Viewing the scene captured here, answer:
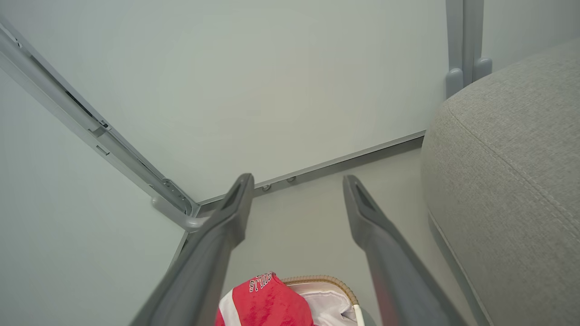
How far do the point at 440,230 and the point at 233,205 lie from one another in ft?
1.471

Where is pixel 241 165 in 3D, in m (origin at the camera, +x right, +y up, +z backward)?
(-0.164, -0.012, -0.769)

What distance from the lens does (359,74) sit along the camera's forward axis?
0.562 meters

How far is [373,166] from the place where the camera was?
74.8 centimetres

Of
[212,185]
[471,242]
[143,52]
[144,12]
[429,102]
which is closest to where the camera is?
[471,242]

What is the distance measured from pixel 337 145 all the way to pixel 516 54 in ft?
1.616

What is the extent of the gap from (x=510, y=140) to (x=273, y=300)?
42.0cm

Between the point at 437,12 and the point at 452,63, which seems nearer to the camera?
the point at 437,12

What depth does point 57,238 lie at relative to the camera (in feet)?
1.524

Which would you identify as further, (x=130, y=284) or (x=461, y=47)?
(x=130, y=284)

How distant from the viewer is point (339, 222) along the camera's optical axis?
2.117ft

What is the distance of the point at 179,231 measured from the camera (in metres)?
0.762

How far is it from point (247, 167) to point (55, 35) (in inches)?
23.75

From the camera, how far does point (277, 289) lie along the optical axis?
404 millimetres

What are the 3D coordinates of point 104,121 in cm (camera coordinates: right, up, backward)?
(-56.9, 12.7, -66.9)

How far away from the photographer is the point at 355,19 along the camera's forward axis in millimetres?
488

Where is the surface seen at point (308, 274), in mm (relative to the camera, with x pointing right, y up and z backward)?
(51, -290, -573)

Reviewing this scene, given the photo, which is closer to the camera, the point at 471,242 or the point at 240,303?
the point at 471,242

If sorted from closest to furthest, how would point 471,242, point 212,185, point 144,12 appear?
point 471,242, point 144,12, point 212,185

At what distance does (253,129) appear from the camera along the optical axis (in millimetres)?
676

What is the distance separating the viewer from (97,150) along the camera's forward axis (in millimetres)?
598

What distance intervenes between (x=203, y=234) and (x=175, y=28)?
0.593m

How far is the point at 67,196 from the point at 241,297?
0.477 meters
